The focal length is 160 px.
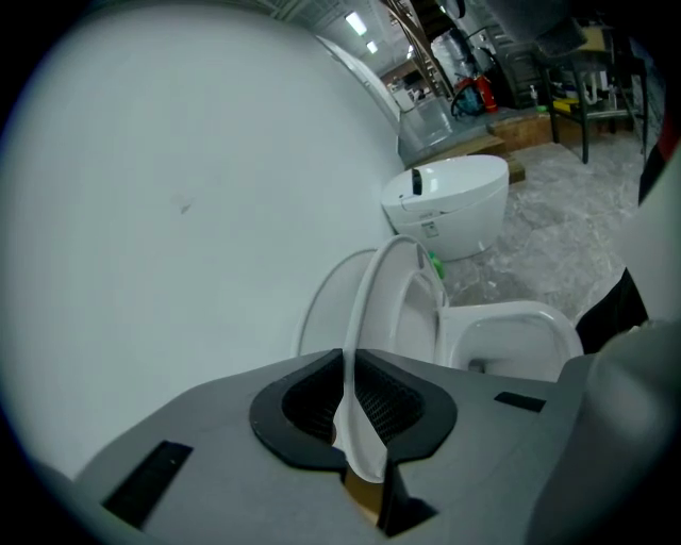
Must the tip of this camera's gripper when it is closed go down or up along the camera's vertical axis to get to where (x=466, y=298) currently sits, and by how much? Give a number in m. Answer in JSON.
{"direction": "down", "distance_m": 0.098}

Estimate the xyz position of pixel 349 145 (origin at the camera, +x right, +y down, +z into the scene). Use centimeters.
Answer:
(3.5, -68.7, 73.0)

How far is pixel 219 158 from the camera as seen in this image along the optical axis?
0.884 feet

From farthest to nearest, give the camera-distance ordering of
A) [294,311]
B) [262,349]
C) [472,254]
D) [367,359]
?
[472,254]
[294,311]
[262,349]
[367,359]

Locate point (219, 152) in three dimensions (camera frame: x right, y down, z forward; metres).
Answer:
(-0.291, -0.284, 0.269)

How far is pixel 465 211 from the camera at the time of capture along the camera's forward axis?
60.1cm

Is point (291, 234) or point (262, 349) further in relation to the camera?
point (291, 234)

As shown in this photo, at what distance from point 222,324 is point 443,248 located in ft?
3.30

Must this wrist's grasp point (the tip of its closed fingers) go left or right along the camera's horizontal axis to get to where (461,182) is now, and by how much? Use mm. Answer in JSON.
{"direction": "right", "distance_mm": 529}

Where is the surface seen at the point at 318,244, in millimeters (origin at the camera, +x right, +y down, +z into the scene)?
(-72, -84, 464)

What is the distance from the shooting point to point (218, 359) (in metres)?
0.23

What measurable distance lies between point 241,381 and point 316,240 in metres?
0.43

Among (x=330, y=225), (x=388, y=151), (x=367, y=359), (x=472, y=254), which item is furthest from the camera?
(x=388, y=151)

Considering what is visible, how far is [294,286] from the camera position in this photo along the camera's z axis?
14.92 inches

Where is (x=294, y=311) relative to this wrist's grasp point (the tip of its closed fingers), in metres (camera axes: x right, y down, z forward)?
(-0.124, 0.038, 0.256)

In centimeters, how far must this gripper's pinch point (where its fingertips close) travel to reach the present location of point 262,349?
27.3

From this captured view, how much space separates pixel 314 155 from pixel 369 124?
3.577 ft

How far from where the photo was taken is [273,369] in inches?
2.97

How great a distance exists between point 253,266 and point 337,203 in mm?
383

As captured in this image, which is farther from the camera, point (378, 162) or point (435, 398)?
point (378, 162)

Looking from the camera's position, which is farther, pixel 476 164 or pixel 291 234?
pixel 476 164

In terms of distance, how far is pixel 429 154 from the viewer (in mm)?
1345

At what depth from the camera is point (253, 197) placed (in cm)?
33.0

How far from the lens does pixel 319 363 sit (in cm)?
8.7

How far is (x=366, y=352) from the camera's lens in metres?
0.10

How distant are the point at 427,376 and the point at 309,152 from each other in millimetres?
664

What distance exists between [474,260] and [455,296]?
26.0 cm
